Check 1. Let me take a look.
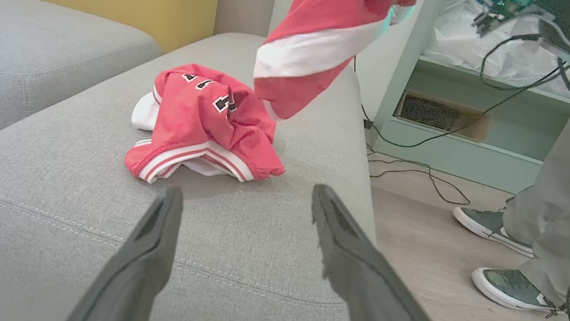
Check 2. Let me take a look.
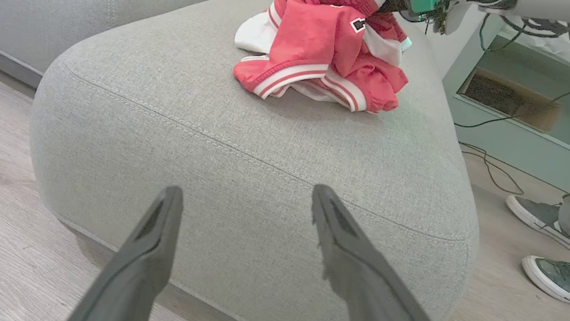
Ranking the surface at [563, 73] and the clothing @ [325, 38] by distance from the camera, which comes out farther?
surface at [563, 73]

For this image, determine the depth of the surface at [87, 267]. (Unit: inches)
20

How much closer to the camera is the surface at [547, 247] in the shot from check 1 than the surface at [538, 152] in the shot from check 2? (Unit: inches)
21

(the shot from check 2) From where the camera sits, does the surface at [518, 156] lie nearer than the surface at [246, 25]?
No

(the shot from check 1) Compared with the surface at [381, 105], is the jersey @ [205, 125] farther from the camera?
No

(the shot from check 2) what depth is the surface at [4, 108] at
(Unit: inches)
27

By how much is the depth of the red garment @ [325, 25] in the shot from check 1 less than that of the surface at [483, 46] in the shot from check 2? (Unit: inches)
40

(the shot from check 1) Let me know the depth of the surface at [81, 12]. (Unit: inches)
38

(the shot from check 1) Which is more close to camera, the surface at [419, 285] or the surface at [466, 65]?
surface at [419, 285]

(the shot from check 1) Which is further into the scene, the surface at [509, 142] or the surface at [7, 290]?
surface at [509, 142]

